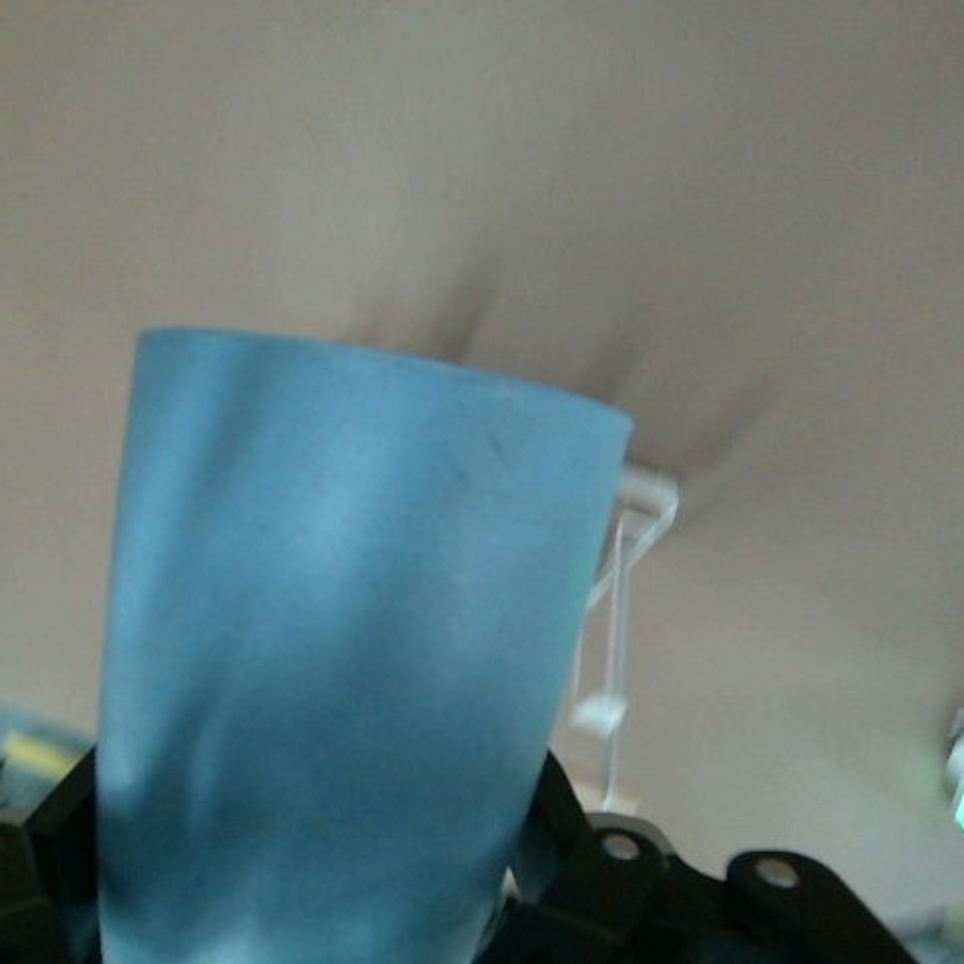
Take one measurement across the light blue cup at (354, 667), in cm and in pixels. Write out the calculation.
Physical size ≈ 5.9 cm
Edges: (107, 640), (560, 690)
Size in pixels = sqrt((560 - 107)^2 + (690 - 640)^2) = 456 px
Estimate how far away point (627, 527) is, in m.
0.498
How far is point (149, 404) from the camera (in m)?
0.090
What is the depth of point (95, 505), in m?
0.631
